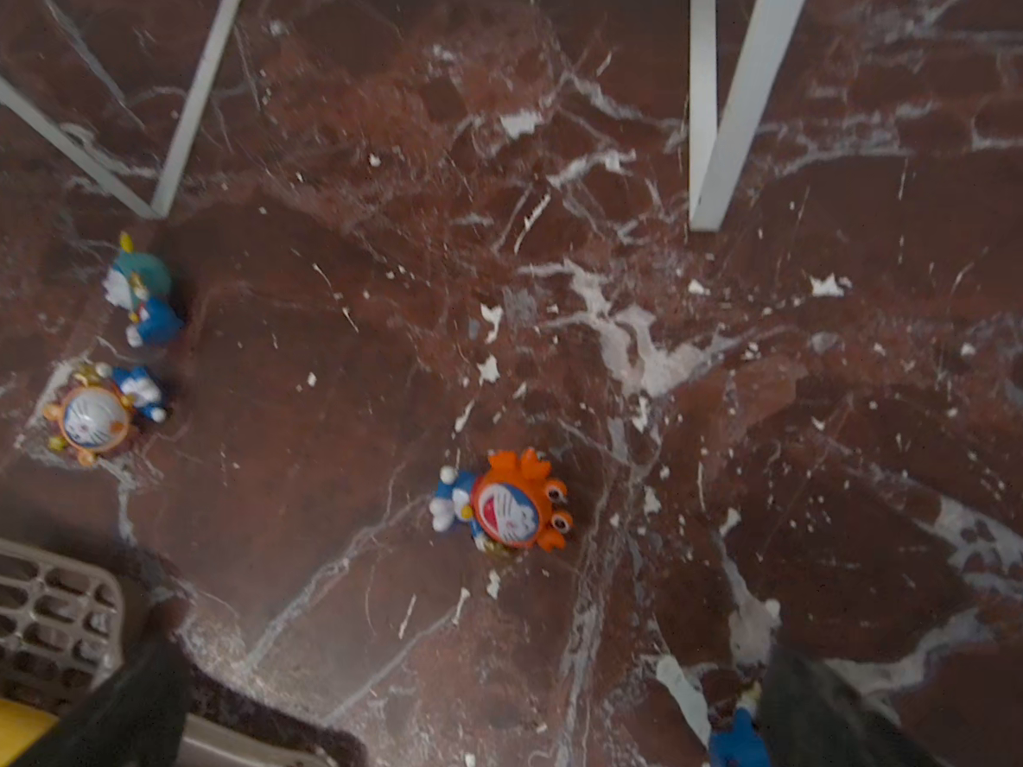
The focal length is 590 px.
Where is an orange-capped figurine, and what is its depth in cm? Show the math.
Position in the image: (506, 502)
Edges: (431, 512), (567, 496)
Apparent span = sqrt((567 - 431)^2 + (512 - 496)^2) = 137 px
True span ≈ 5.1 cm
Distance = focal length * true span / apparent span = 590 * 5.1 / 137 = 22.0 cm
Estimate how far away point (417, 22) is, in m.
0.34
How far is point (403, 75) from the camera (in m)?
0.33
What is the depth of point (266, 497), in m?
0.26
